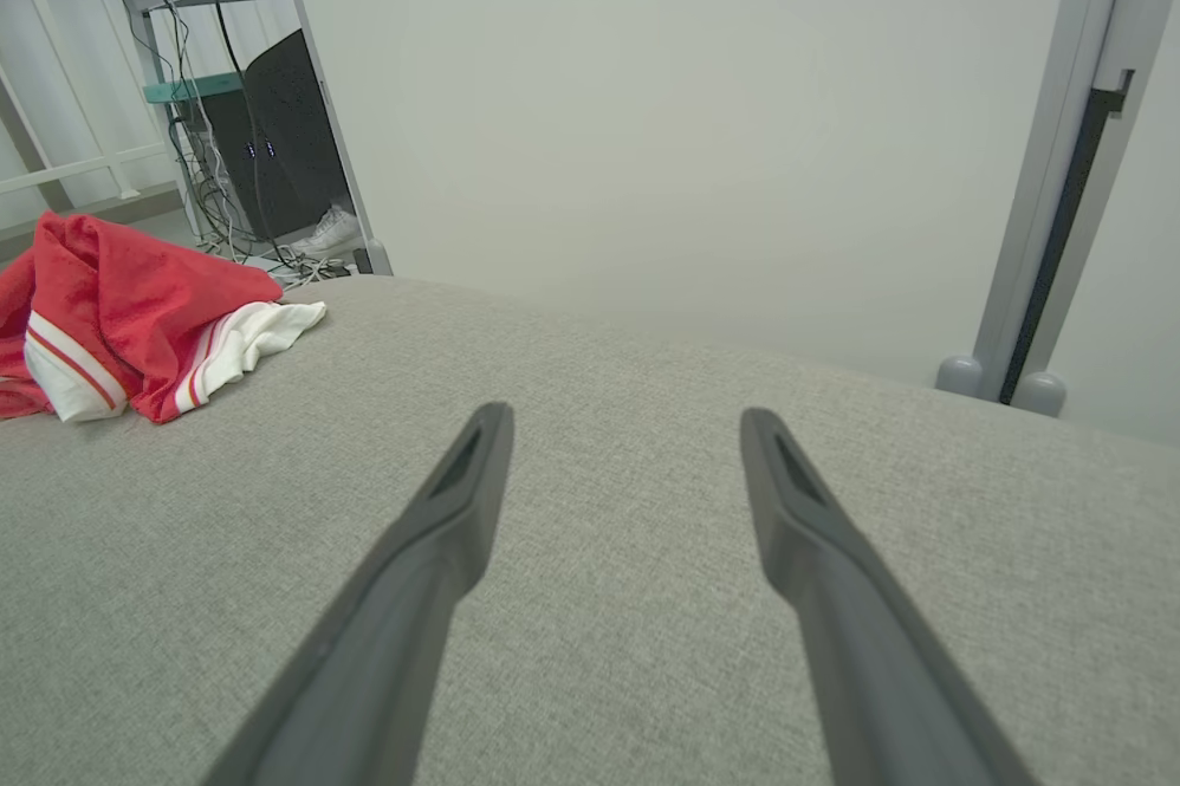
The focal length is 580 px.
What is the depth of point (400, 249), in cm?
102.4
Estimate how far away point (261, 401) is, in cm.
35.2
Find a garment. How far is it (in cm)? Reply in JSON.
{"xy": [116, 304], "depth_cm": 35.0}
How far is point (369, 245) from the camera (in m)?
1.042
